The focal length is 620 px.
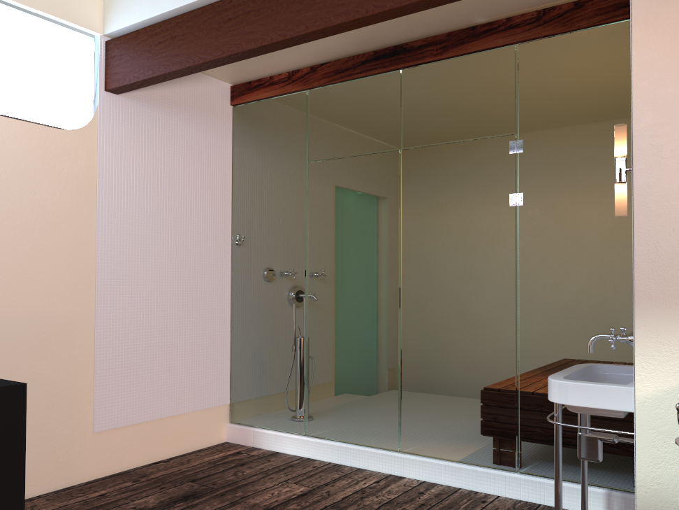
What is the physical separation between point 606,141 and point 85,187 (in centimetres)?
274

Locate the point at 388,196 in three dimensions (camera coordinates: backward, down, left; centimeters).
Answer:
(-367, -34, -29)

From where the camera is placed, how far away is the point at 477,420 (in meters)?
3.30

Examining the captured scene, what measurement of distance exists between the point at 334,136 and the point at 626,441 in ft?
7.96

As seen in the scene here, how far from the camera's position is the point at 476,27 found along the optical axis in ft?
11.3

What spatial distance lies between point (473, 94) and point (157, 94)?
1.94 metres

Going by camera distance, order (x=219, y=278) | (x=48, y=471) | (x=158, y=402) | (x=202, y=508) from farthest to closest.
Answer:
1. (x=219, y=278)
2. (x=158, y=402)
3. (x=48, y=471)
4. (x=202, y=508)

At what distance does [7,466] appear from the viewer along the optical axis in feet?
6.41

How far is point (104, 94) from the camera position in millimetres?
3594

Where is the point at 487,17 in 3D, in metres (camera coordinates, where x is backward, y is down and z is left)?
(-3.38, -1.27, -0.80)

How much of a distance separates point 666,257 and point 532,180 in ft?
4.46

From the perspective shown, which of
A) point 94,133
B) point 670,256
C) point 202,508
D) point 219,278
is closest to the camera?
point 670,256

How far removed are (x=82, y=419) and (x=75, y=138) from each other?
5.07 ft

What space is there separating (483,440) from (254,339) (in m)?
1.69

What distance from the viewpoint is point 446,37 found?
11.6ft

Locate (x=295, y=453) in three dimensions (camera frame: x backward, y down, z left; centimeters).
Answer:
(-396, 128, 29)

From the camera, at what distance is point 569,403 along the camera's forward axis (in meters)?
2.19

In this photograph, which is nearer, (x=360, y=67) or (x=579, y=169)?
(x=579, y=169)

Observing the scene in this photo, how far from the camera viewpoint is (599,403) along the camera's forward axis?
2.13 meters

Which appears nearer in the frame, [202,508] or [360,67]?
[202,508]

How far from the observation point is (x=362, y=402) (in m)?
3.71

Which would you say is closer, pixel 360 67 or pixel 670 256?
pixel 670 256

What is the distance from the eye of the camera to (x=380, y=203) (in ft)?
12.1
